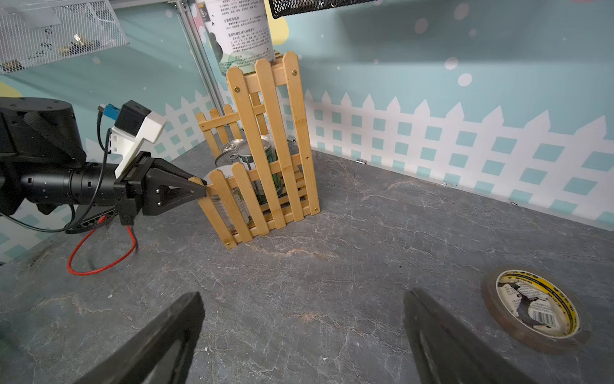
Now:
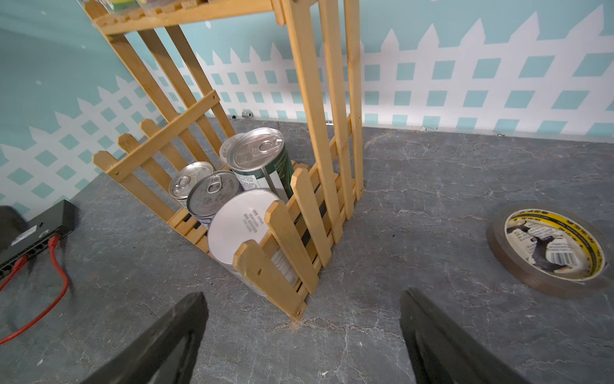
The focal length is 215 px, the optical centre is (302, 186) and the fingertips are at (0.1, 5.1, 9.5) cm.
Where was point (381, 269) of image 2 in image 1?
[384, 291]
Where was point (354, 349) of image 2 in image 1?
[352, 347]
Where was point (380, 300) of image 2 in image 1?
[380, 315]
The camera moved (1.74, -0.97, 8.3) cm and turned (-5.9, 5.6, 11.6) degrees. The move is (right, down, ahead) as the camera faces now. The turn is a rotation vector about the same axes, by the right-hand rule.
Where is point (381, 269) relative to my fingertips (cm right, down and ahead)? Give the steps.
Same point in image 1: (384, 291)
Lens distortion: small, but non-square pixels can throw off triangulation
Depth by eye ≈ 28.5 cm
Right of the camera ≈ 10.4 cm
Down from the camera ≈ 10.3 cm
Offset = (right, down, depth) - fingertips = (10.4, 10.3, 28.5) - (0.1, 5.1, 9.5) = (10.3, 5.2, 19.0) cm
Would closing now pinch that exact spot? no
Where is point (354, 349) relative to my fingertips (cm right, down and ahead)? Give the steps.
Same point in image 1: (352, 347)
Lens distortion: small
With the camera's turn undone = (352, 347) rotated by (5.9, -5.6, -11.6) degrees = (354, 302)
Shift in y = 302 - 349 = -47 px
Pixels from centre = 302 - 186 = 116 px
Depth = (focal length * move down - pixels from centre * move ahead) / shift = (215 * (-0.97) - 116 * 8.3) / (-47) = (-208.55 - 962.8) / (-47) = -1171.35 / (-47) = 24.9 cm
Right of the camera ≈ 6.0 cm
Down from the camera ≈ 17.7 cm
Offset = (right, down, depth) - fingertips = (6.0, 17.7, 24.9) - (0.1, 5.1, 9.5) = (5.9, 12.6, 15.4) cm
Would closing now pinch that exact spot? no
